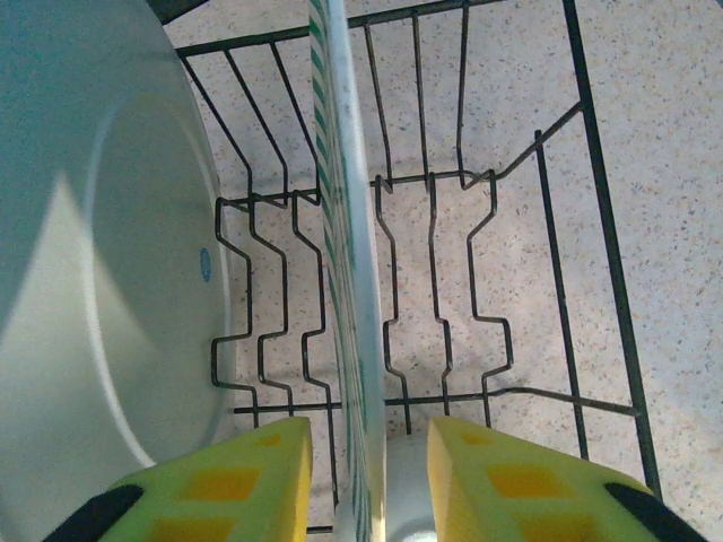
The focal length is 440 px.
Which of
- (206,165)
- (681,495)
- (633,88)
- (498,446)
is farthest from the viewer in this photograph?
(633,88)

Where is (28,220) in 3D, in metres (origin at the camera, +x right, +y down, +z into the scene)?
(-0.080, -0.013, 0.104)

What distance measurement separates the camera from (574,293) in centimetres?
30.4

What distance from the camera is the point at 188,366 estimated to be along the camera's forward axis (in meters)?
0.202

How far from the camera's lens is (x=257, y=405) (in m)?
0.300

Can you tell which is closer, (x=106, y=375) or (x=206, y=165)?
(x=106, y=375)

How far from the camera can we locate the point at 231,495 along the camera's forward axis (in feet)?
0.218

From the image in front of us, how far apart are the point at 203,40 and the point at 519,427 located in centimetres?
39.0

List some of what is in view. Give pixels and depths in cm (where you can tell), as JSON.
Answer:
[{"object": "plain white plate", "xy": [102, 260], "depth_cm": 13.1}, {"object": "green-striped plate", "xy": [345, 282]}]

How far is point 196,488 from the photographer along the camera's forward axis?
6.7cm

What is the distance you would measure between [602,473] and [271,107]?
13.61 inches

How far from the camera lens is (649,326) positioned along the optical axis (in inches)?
11.62

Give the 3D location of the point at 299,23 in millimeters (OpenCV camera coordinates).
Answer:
(-52, -206, 358)

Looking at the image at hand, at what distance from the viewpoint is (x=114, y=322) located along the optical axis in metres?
0.135

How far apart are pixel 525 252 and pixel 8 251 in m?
0.289

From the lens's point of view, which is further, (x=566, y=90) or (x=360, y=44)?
(x=360, y=44)

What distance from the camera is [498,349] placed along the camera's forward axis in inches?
12.03

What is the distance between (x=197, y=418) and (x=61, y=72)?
0.150 meters
